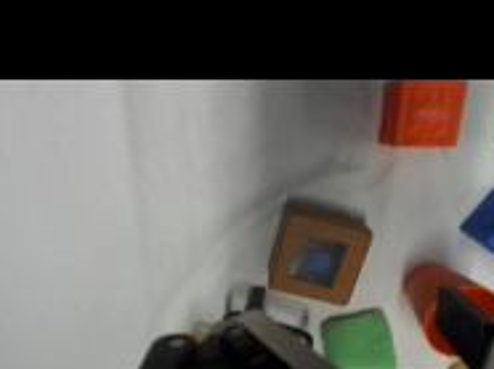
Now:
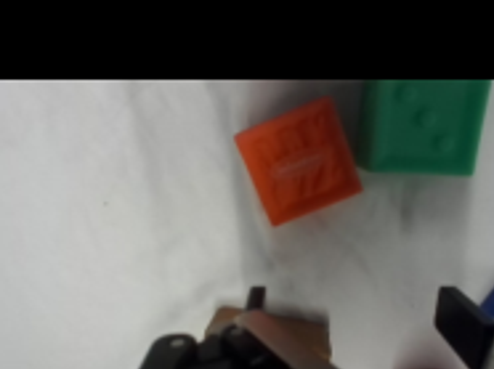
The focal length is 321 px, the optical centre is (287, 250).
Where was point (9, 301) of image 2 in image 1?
[120, 185]
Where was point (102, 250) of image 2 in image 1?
[206, 149]
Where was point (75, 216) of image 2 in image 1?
[190, 119]
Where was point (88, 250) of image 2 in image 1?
[195, 148]
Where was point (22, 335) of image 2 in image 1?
[126, 215]
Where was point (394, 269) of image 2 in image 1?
[416, 183]
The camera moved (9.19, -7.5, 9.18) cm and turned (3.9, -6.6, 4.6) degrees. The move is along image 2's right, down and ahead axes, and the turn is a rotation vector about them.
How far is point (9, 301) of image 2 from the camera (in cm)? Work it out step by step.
In image 1: (120, 185)
Lens distortion: small
With the camera's turn undone = (120, 185) rotated by (-3.9, 6.6, -4.6) degrees = (162, 221)
Parallax in x = 162 - 9 = 153 px
Pixels from centre = 162 - 287 = -125 px
Depth = (focal length * move right - pixels from centre * move ahead) / parallax = (321 * 9.19 - (-125) * 9.18) / 153 = (2949.99 - (-1147.5)) / 153 = 4097.49 / 153 = 26.8 cm
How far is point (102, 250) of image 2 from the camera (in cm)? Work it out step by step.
In image 1: (206, 149)
Lens distortion: small
With the camera's turn undone = (206, 149) rotated by (-3.9, 6.6, -4.6) degrees = (239, 180)
Parallax in x = 239 - 102 = 137 px
Pixels from centre = 239 - 287 = -48 px
Depth = (focal length * move right - pixels from centre * move ahead) / parallax = (321 * 9.19 - (-48) * 9.18) / 137 = (2949.99 - (-440.64)) / 137 = 3390.63 / 137 = 24.7 cm
